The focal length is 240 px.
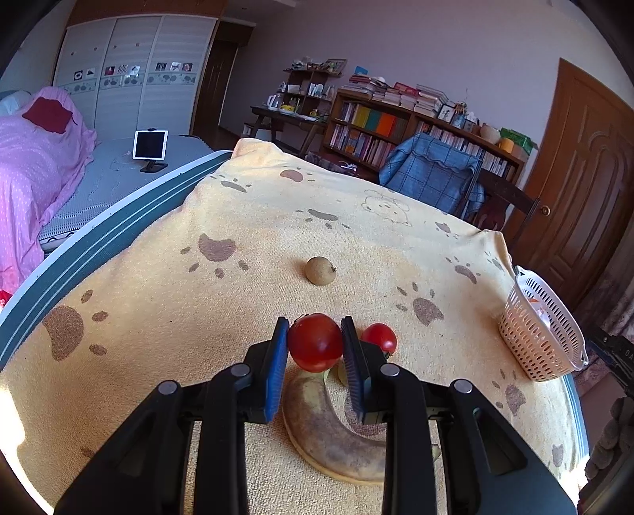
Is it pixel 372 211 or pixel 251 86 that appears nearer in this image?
pixel 372 211

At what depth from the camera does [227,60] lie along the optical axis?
3.704 meters

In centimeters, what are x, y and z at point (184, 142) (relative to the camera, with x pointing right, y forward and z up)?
(-109.4, 166.8, 99.8)

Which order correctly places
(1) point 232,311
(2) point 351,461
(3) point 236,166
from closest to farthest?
(2) point 351,461 < (1) point 232,311 < (3) point 236,166

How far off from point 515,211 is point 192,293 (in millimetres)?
1720

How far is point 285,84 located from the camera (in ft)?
7.826

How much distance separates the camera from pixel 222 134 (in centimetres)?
382.8

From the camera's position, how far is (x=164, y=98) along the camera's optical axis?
228.9cm

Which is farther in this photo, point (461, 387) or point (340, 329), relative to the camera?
point (340, 329)

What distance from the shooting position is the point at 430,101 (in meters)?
1.204

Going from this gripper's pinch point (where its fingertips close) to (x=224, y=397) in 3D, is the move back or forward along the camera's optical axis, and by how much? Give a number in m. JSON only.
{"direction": "back", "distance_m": 0.068}

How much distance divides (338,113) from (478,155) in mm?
1271

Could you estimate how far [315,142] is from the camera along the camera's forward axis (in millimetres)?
2082

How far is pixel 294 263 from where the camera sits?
242 millimetres

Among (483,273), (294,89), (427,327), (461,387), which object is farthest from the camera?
(294,89)

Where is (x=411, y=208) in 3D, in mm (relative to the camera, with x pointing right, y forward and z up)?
(196, 462, 107)

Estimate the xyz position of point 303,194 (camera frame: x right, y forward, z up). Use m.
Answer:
(-0.018, 0.380, 0.107)

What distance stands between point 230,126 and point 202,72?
1.727 metres

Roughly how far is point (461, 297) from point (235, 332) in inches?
10.92

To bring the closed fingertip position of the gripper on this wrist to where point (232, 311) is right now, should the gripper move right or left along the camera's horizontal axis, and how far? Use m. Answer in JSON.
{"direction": "left", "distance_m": 0.063}

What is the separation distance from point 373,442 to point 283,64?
3.835 meters

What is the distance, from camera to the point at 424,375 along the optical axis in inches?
7.00

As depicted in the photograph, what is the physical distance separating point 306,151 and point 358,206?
1810mm

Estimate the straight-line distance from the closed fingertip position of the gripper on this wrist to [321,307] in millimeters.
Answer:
80

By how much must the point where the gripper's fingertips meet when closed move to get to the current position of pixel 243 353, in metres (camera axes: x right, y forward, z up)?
(-0.049, 0.024, -0.029)

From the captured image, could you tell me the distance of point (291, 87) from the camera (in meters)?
2.375

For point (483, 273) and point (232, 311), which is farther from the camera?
point (483, 273)
